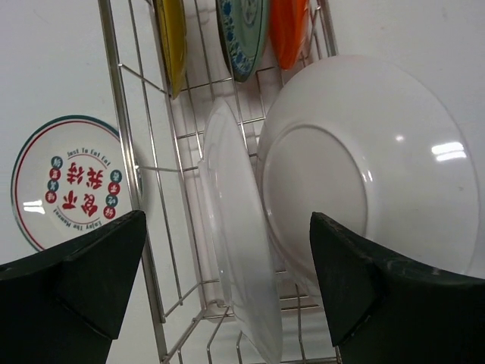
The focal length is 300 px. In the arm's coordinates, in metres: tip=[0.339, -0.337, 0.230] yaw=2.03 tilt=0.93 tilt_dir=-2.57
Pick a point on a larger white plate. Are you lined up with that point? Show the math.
Larger white plate: pixel (364, 167)
Where the gripper would land if lowered vertically: (229, 216)
Offset right in the image ≈ 0.075 m
Offset up in the image ≈ 0.029 m
Image right, in the arm's axes = (cos(yaw), sin(yaw)) = (cos(2.03), sin(2.03)) = (-0.443, 0.896)
Image up, in the arm's axes = (-sin(yaw), cos(yaw)) = (-0.896, -0.443)
Move = offset right × image right + offset up × image up = 0.075 × (-0.443, 0.896) + 0.029 × (-0.896, -0.443) = (-0.059, 0.054) m
New position = tip + move = (0.339, -0.337) + (-0.059, 0.054) = (0.280, -0.283) m
Distance to move = √((-0.059)² + 0.054²) = 0.080 m
Lined up (within 0.02 m)? 0.080 ≥ 0.02, so no
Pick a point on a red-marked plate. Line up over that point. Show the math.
Red-marked plate: pixel (64, 182)
Where the gripper would land if lowered vertically: (229, 216)
Offset right in the image ≈ -0.272 m
Offset up in the image ≈ 0.029 m
Image right, in the arm's axes = (cos(yaw), sin(yaw)) = (cos(2.03), sin(2.03)) = (-0.443, 0.896)
Image up, in the arm's axes = (-sin(yaw), cos(yaw)) = (-0.896, -0.443)
Move = offset right × image right + offset up × image up = -0.272 × (-0.443, 0.896) + 0.029 × (-0.896, -0.443) = (0.095, -0.257) m
New position = tip + move = (0.339, -0.337) + (0.095, -0.257) = (0.434, -0.594) m
Distance to move = √(0.095² + (-0.257)²) = 0.274 m
Lined up already (within 0.02 m)? 0.274 ≥ 0.02, so no
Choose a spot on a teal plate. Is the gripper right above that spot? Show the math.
Teal plate: pixel (244, 34)
Where the gripper would land if lowered vertically: (229, 216)
Offset right in the image ≈ -0.010 m, after correcting for the viewing angle (in raw pixels, the point is right of the landing spot)
Offset up in the image ≈ 0.174 m
Image right, in the arm's axes = (cos(yaw), sin(yaw)) = (cos(2.03), sin(2.03)) = (-0.443, 0.896)
Image up, in the arm's axes = (-sin(yaw), cos(yaw)) = (-0.896, -0.443)
Move = offset right × image right + offset up × image up = -0.010 × (-0.443, 0.896) + 0.174 × (-0.896, -0.443) = (-0.151, -0.086) m
New position = tip + move = (0.339, -0.337) + (-0.151, -0.086) = (0.188, -0.423) m
Distance to move = √((-0.151)² + (-0.086)²) = 0.174 m
Lined up (within 0.02 m)? 0.174 ≥ 0.02, so no
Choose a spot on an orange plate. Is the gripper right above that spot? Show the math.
Orange plate: pixel (288, 30)
Where the gripper would land if lowered vertically: (229, 216)
Offset right in the image ≈ 0.033 m
Offset up in the image ≈ 0.137 m
Image right, in the arm's axes = (cos(yaw), sin(yaw)) = (cos(2.03), sin(2.03)) = (-0.443, 0.896)
Image up, in the arm's axes = (-sin(yaw), cos(yaw)) = (-0.896, -0.443)
Move = offset right × image right + offset up × image up = 0.033 × (-0.443, 0.896) + 0.137 × (-0.896, -0.443) = (-0.137, -0.031) m
New position = tip + move = (0.339, -0.337) + (-0.137, -0.031) = (0.202, -0.368) m
Distance to move = √((-0.137)² + (-0.031)²) = 0.140 m
Lined up (within 0.02 m)? 0.140 ≥ 0.02, so no
